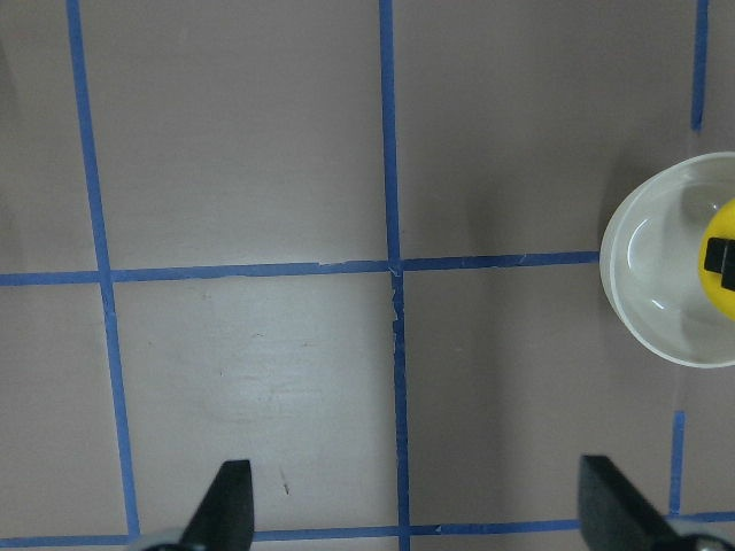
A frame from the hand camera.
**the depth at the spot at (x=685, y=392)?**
About 461 millimeters

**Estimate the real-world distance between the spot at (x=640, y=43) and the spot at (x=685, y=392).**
About 290 millimeters

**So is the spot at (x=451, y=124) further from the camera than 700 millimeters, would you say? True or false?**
False

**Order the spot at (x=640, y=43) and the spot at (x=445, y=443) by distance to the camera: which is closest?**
The spot at (x=640, y=43)

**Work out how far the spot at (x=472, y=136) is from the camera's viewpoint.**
About 418 millimeters

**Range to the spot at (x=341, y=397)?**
About 457 millimeters

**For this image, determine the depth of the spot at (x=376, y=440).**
About 465 millimeters

